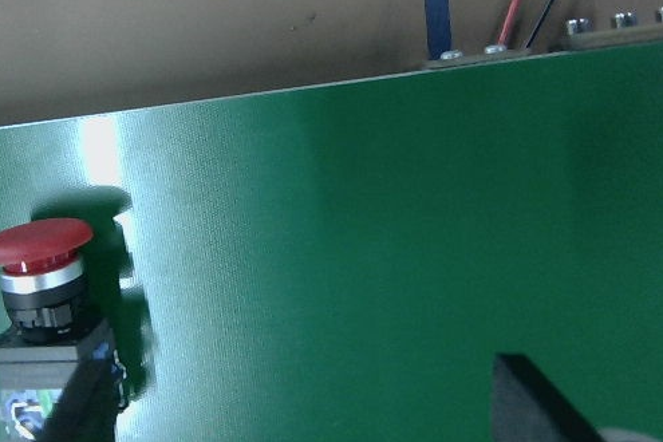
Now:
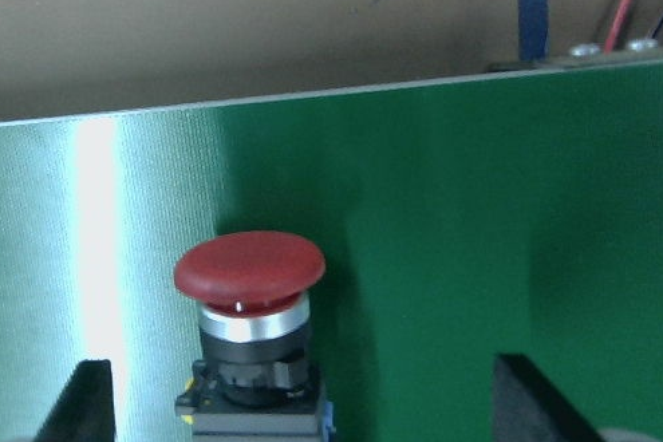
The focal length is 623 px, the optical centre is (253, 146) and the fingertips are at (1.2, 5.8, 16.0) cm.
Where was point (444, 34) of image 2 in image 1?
[368, 46]
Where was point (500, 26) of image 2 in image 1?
[412, 38]
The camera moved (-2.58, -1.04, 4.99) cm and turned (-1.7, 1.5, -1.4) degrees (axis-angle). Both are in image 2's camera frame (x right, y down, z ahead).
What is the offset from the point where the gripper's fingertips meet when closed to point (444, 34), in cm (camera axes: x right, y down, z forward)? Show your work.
Match in image 1: (368, 46)
Lens distortion: small
With the camera's turn undone = (368, 46) rotated by (1.7, -1.5, 1.4) degrees = (354, 30)
Shift in x = 354 - 444 = -90 px
Pixels from centre = 354 - 253 = 101 px
Depth = (focal length * move right - pixels from centre * move ahead) / shift = (623 * (-2.58) - 101 * 4.99) / (-90) = (-1607.34 - 503.99) / (-90) = -2111.33 / (-90) = 23.5 cm
Right of the camera = (x - centre x) * depth / focal length = (444 - 253) * 23.5 / 623 = 7.2 cm
Down from the camera = (y - centre y) * depth / focal length = (34 - 146) * 23.5 / 623 = -4.2 cm
Offset = (right, down, depth) - fingertips = (7.2, -4.2, 23.5) - (1.2, 5.8, 16.0) = (6.0, -10.0, 7.5) cm
Is that point where the fingertips would close? no
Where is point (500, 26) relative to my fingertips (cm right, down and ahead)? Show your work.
Match in image 1: (412, 38)
Lens distortion: small
With the camera's turn undone = (412, 38) rotated by (1.7, -1.5, 1.4) degrees = (398, 23)
Shift in x = 398 - 500 = -102 px
Pixels from centre = 398 - 253 = 145 px
Depth = (focal length * move right - pixels from centre * move ahead) / shift = (623 * (-2.58) - 145 * 4.99) / (-102) = (-1607.34 - 723.55) / (-102) = -2330.89 / (-102) = 22.9 cm
Right of the camera = (x - centre x) * depth / focal length = (500 - 253) * 22.9 / 623 = 9.1 cm
Down from the camera = (y - centre y) * depth / focal length = (26 - 146) * 22.9 / 623 = -4.4 cm
Offset = (right, down, depth) - fingertips = (9.1, -4.4, 22.9) - (1.2, 5.8, 16.0) = (7.9, -10.2, 6.9) cm
Is that point where the fingertips would close? no
